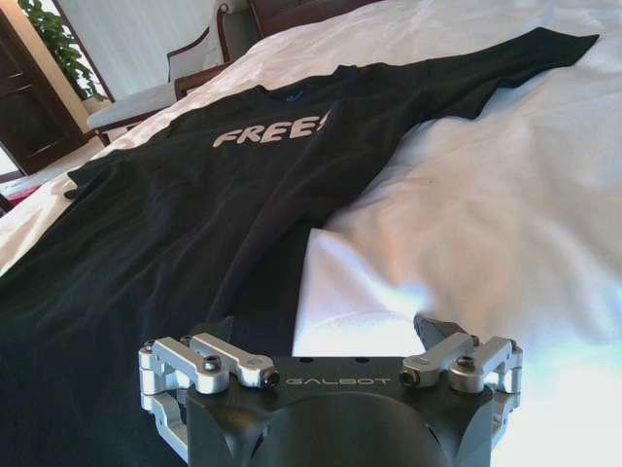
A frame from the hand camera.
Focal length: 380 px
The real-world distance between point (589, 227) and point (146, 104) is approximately 147.3 inches.
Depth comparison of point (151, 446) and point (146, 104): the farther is point (146, 104).
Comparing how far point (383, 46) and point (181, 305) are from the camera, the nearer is point (181, 305).
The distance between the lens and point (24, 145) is 162.2 inches.
